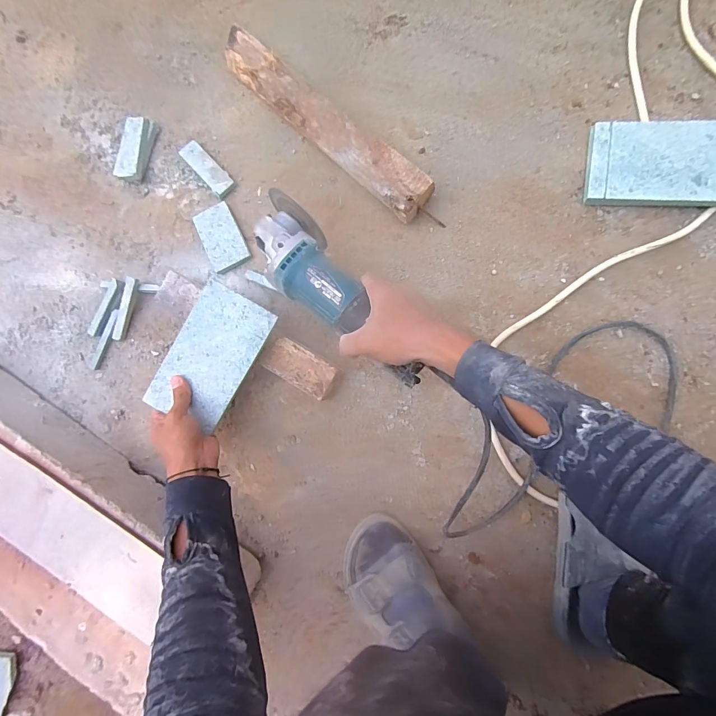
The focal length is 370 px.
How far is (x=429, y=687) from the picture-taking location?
25.7 centimetres

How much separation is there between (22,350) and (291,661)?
63.7 cm

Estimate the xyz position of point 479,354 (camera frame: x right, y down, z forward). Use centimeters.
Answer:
(9.7, -0.2, 29.8)

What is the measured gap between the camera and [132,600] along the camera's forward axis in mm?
435

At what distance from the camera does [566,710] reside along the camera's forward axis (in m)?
0.47

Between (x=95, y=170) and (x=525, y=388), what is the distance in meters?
0.74

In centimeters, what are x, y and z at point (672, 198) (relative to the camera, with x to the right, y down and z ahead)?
(39.2, -19.9, 46.4)

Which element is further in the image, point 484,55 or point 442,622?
point 484,55

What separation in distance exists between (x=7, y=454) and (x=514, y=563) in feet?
2.21

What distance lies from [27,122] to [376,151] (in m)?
0.63

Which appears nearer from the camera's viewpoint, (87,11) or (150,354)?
(150,354)

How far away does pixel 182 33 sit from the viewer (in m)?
0.62

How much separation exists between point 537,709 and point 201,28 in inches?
44.03

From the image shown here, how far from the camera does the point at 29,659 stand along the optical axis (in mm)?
586

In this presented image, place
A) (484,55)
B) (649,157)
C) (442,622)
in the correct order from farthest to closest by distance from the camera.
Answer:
1. (484,55)
2. (649,157)
3. (442,622)

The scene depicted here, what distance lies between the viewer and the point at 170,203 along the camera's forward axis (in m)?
0.59

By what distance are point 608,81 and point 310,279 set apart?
50.9 centimetres

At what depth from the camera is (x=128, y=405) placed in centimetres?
57.8

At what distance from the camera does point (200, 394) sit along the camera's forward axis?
48.5 cm

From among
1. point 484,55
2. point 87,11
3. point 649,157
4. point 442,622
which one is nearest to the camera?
point 442,622

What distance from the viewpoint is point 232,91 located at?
596 millimetres

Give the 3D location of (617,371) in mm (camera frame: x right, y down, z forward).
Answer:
(340, 18, 486)

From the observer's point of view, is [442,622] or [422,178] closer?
[442,622]
